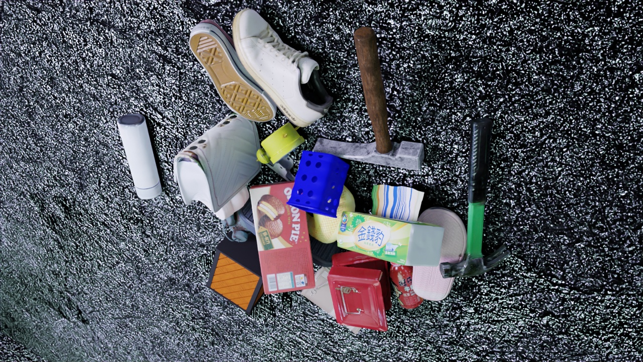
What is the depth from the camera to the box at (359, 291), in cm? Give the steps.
Opposite edges: (360, 253), (360, 327)
Actual size parallel to the image plane ≈ 16.9 cm
Size in the image = 327 − 253 = 74 px
Focal length ≈ 460 px
Depth = focal length × actual size ÷ size in the image = 460 × 16.9 ÷ 74 = 105.1 cm
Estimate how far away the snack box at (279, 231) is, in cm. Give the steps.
Opposite edges: (274, 184), (290, 291)
Actual size parallel to the image plane ≈ 23.8 cm
Size in the image = √((290 − 274)² + (291 − 184)²) = 108 px
Depth = focal length × actual size ÷ size in the image = 460 × 23.8 ÷ 108 = 101.4 cm
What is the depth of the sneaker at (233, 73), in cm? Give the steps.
Opposite edges: (197, 24), (262, 122)
Actual size parallel to the image plane ≈ 23.0 cm
Size in the image = √((262 − 197)² + (122 − 24)²) = 118 px
Depth = focal length × actual size ÷ size in the image = 460 × 23.0 ÷ 118 = 89.7 cm
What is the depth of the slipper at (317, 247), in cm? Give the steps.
Opposite edges: (238, 210), (332, 257)
Actual size parallel to the image plane ≈ 24.9 cm
Size in the image = √((332 − 238)² + (257 − 210)²) = 105 px
Depth = focal length × actual size ÷ size in the image = 460 × 24.9 ÷ 105 = 109.1 cm
